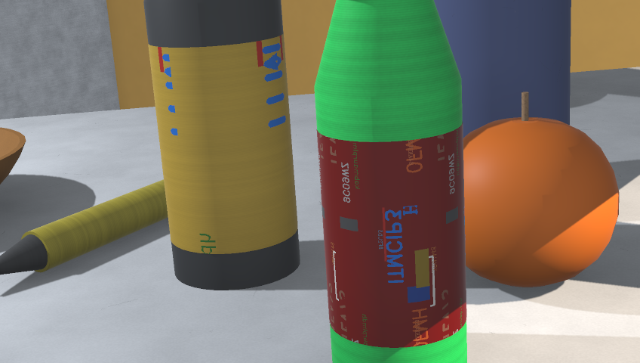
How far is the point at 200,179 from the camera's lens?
13.38 inches

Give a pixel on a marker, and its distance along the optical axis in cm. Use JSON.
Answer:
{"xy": [86, 231], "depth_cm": 39.2}

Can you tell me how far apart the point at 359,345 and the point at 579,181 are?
9.8 centimetres

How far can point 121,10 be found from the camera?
12.116 ft

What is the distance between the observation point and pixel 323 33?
3.127m

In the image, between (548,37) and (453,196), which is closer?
(453,196)

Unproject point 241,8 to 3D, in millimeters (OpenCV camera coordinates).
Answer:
(-28, -62, 325)

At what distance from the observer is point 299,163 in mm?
528

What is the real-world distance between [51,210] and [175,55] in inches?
6.88

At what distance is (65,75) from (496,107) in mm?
3425

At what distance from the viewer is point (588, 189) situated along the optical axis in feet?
1.007

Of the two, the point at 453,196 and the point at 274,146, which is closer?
the point at 453,196

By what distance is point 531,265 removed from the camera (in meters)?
0.312

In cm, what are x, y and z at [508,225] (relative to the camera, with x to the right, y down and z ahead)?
(6.4, 1.5, 30.7)

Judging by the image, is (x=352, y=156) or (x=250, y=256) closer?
(x=352, y=156)

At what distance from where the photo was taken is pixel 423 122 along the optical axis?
0.806 ft

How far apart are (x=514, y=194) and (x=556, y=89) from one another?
0.352 feet

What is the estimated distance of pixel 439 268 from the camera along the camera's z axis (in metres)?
0.259
